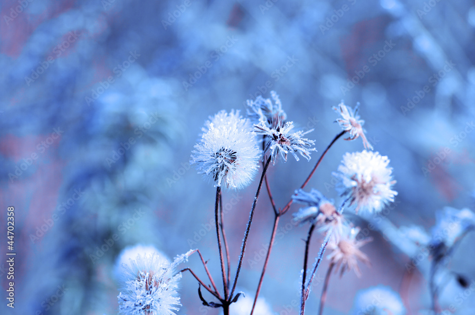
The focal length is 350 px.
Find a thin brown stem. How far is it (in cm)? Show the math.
Pixel: (249, 228)
Endpoints: (230, 299), (267, 158)
Size in the image = √((267 - 230)² + (299 - 158)²) = 146 px
Actual size ≈ 4.1 cm
Distance from the camera = focal length · actual size / size in the image = 350 · 4.1 / 146 = 9.8 cm
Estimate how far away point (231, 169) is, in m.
0.101
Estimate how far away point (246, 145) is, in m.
0.101
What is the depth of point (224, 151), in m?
0.102
